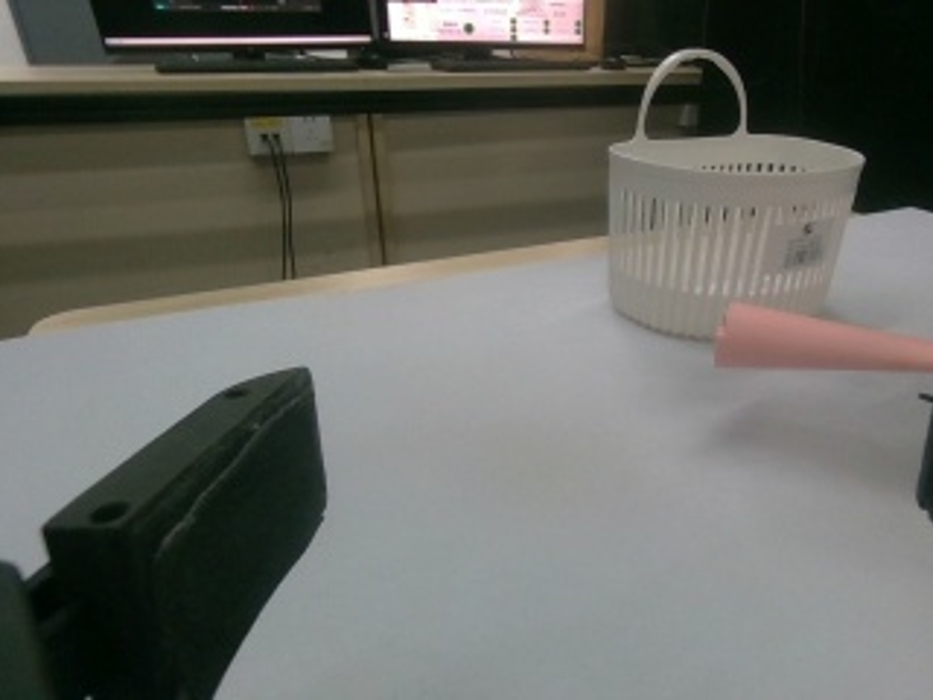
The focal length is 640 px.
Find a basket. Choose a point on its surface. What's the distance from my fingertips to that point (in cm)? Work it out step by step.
Where the fingertips would meet: pixel (612, 392), depth: about 11.4 cm
Basket: pixel (730, 205), depth: about 33.3 cm
Forward = object depth - fingertip depth = 33.3 - 11.4 = 21.9 cm
Right of the fingertips: about 8.1 cm
Down from the fingertips: about -8.4 cm
Straight-line distance = sqrt(forward^2 + right^2 + down^2) = sqrt(21.9^2 + 8.1^2 + (-8.4)^2) = 24.8 cm
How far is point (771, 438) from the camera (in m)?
0.29
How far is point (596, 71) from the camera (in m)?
1.69
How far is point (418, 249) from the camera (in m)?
1.58
